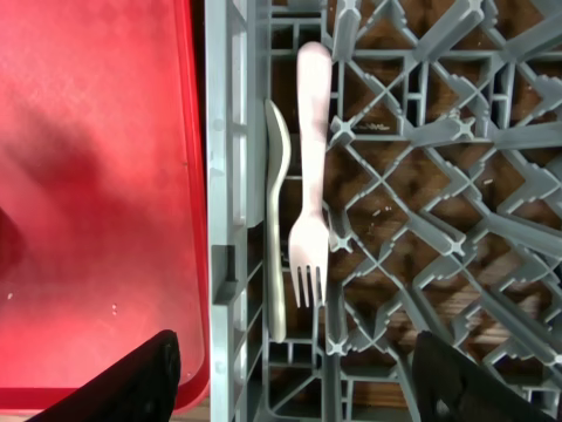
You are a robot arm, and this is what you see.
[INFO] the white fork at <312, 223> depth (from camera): 22.7cm
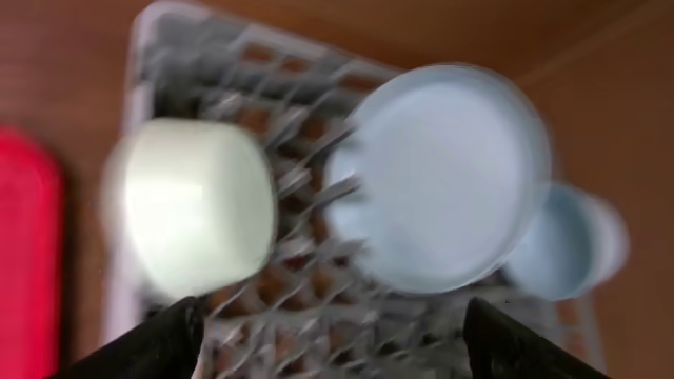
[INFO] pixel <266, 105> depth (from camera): 32.8cm
